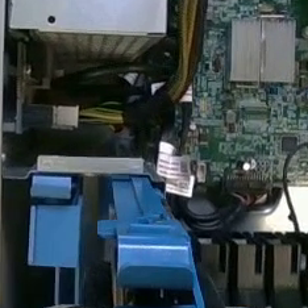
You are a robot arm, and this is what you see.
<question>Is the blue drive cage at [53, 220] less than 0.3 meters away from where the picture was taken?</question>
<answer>Yes.</answer>
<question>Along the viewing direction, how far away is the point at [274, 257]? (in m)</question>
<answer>I'd say 0.301 meters.</answer>
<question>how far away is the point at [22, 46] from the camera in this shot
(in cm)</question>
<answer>About 22.3 centimeters.</answer>
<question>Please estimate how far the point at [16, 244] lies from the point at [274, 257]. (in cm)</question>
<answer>Best guess: 14.8 centimeters.</answer>
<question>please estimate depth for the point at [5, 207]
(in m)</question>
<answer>It's 0.204 meters away.</answer>
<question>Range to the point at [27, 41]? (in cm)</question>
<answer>About 22.8 centimeters.</answer>
